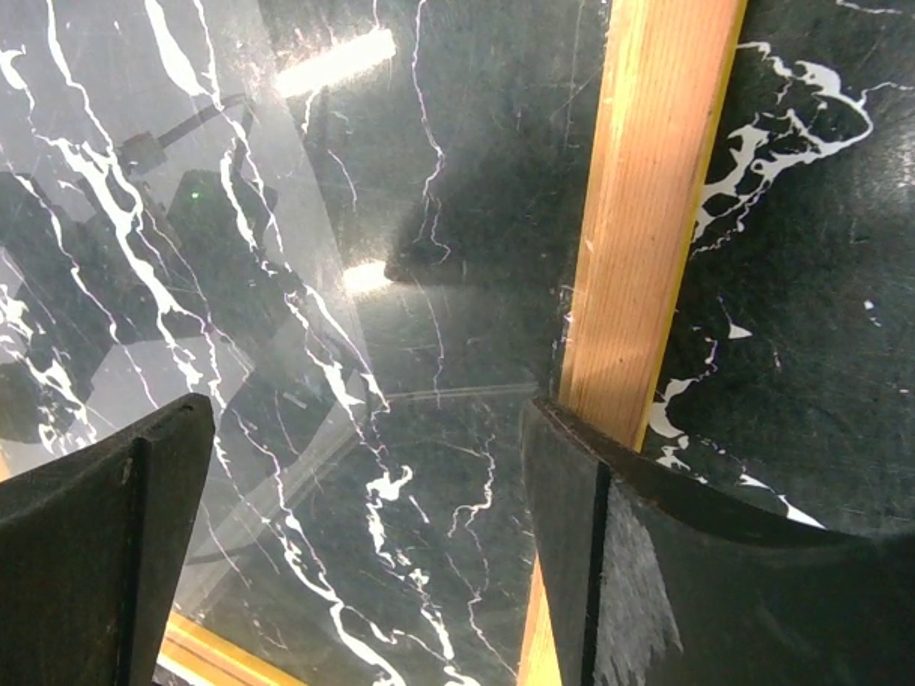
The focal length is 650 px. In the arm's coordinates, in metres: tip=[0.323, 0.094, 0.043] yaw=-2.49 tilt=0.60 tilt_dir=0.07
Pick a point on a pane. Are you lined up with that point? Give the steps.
Pane: pixel (229, 166)
Spot straight below the gripper: (423, 344)
Gap right in the picture ≈ -0.058 m
Gap up in the picture ≈ 0.039 m
Picture right, in the arm's axes = (cos(yaw), sin(yaw)) = (cos(-2.49), sin(-2.49)) = (-0.795, -0.606)
Picture up, in the arm's axes = (-sin(yaw), cos(yaw)) = (0.606, -0.795)
Move = gap right × picture right + gap up × picture up = -0.058 × (-0.795, -0.606) + 0.039 × (0.606, -0.795) = (0.070, 0.004) m
New position = tip + move = (0.323, 0.094) + (0.070, 0.004) = (0.393, 0.098) m
Length of the move = √(0.070² + 0.004²) = 0.070 m
Lined up (within 0.02 m)? 0.070 ≥ 0.02, so no
